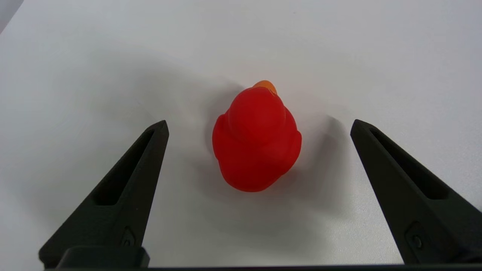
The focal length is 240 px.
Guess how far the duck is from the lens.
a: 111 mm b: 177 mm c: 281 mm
a
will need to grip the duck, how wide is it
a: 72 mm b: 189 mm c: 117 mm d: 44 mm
d
